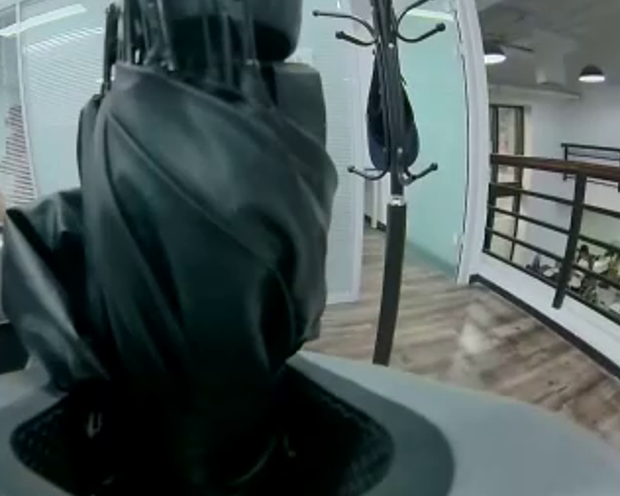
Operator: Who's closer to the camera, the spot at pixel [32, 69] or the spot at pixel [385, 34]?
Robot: the spot at pixel [385, 34]
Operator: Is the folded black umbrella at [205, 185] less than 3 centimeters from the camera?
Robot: no
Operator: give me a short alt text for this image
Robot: Folded black fabric close to the camera, with a hook stand and a railing behind it.
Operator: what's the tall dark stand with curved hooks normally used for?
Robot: Hanging up coats and bags
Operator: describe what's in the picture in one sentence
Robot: A bundle of shiny black fabric that looks like a folded umbrella fills the left foreground, with a dark coat stand, wood-look floor, glass partitions and a railing behind it.
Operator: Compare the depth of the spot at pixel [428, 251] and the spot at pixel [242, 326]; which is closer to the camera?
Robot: the spot at pixel [242, 326]
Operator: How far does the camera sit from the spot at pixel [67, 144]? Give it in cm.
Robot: 133.5 centimeters
